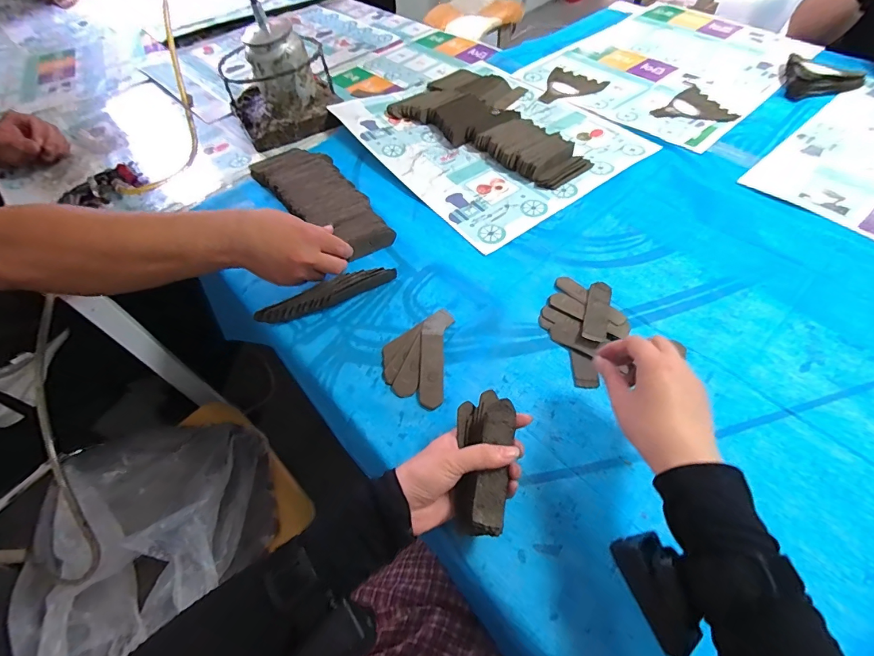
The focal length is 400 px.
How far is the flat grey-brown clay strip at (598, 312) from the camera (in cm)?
48.7
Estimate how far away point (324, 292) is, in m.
0.509
